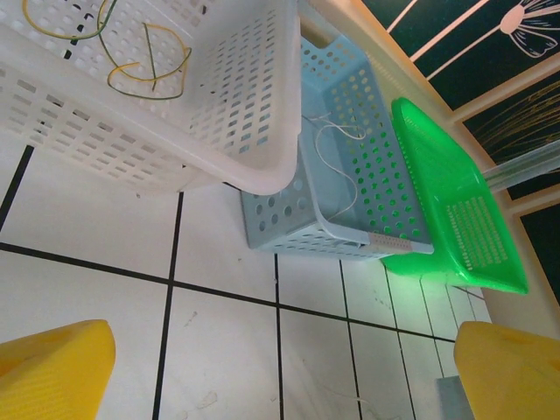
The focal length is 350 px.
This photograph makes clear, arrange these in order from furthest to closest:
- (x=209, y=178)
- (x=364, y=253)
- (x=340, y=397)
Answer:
(x=364, y=253) → (x=340, y=397) → (x=209, y=178)

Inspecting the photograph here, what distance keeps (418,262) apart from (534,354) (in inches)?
13.99

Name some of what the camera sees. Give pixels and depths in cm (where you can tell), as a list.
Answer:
- blue basket [368, 176]: 44.5 cm
- white basket [219, 130]: 25.1 cm
- white cable [337, 170]

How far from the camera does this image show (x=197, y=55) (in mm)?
331

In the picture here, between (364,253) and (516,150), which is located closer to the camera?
(364,253)

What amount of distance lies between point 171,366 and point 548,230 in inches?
32.39

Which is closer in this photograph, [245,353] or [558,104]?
[245,353]

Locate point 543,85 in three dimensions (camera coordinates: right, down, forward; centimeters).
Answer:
(46.8, -22.3, 60.4)

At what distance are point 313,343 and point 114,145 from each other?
230 mm

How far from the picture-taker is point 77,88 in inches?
4.78

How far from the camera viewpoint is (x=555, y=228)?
72.0cm

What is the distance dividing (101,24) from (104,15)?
1.2 centimetres

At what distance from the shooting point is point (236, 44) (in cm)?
30.4

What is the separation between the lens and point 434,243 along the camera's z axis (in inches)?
14.71

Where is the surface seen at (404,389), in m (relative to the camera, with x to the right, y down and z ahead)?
(0.139, 0.196, 0.378)

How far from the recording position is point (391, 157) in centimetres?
42.6

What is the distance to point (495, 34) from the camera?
0.518 m

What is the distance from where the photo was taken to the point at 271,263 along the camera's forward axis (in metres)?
0.308
